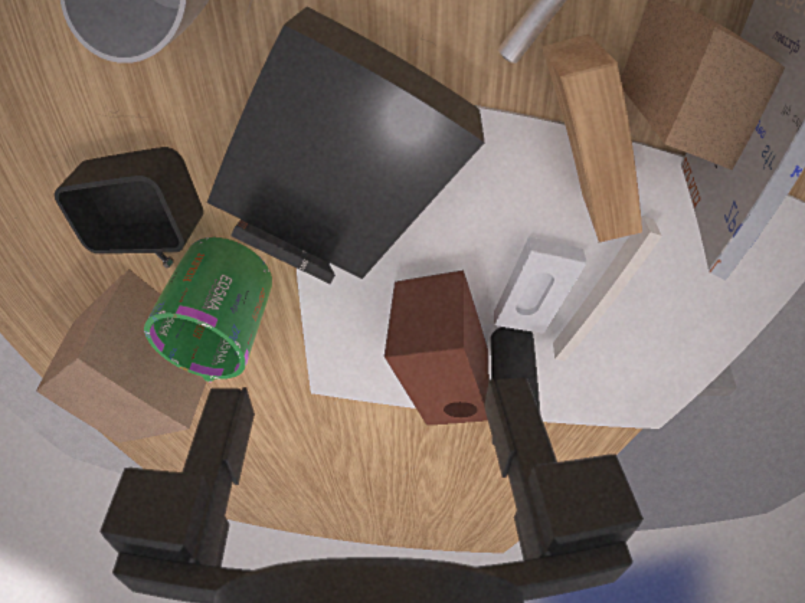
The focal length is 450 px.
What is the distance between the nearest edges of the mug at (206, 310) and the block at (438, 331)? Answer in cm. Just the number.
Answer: 8.7
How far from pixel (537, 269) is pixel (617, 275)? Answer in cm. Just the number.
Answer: 5.2
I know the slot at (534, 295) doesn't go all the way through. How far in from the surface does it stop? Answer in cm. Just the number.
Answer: 0.5
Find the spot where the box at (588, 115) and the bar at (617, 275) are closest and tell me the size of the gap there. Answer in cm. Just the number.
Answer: 2.8
